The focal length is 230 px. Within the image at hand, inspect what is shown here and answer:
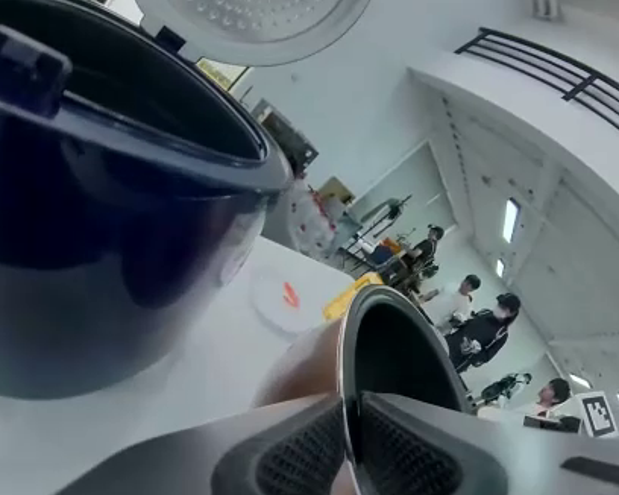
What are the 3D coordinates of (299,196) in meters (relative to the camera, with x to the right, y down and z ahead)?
(-0.149, -0.738, 3.389)

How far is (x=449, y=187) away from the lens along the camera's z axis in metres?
5.16

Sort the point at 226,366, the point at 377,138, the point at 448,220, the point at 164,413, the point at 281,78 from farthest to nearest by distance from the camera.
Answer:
the point at 448,220 → the point at 377,138 → the point at 281,78 → the point at 226,366 → the point at 164,413

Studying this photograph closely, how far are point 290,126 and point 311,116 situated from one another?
3.889 ft

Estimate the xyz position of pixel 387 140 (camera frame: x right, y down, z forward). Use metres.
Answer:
(1.295, -1.903, 3.762)

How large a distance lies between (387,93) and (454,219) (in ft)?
14.50

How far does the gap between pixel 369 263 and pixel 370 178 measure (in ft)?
7.25

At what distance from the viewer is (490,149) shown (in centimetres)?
295.1

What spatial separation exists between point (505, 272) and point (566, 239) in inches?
123.74

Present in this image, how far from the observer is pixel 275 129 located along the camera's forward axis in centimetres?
215.2

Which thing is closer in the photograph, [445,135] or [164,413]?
[164,413]

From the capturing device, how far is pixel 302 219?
3.19m

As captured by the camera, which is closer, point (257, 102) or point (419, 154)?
point (257, 102)

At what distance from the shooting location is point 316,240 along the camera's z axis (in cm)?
340.2

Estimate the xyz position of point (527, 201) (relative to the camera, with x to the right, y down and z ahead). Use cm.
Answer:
(330.4, -85.6, 264.6)

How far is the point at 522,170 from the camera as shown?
2421 mm

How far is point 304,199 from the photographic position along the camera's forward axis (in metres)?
3.33

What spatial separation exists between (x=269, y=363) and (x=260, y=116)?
255.7cm

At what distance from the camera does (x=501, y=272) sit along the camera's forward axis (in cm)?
476.7

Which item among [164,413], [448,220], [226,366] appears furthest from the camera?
[448,220]

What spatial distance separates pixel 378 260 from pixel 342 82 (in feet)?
13.03

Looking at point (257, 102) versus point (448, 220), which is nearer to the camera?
point (257, 102)

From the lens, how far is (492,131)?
2.60 m
